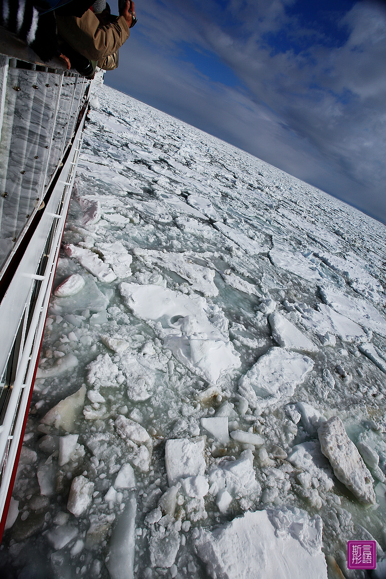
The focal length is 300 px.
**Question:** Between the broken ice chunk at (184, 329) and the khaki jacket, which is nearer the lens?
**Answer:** khaki jacket

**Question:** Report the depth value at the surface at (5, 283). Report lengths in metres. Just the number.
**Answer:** 1.97

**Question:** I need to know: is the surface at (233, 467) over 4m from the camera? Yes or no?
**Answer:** No.

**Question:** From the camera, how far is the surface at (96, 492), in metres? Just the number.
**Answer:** 2.69

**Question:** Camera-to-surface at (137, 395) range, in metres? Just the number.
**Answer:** 3.45

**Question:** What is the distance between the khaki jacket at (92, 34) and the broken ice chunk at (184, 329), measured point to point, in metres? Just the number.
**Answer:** 3.61

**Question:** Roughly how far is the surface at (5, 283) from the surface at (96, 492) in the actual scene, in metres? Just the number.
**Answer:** 2.06

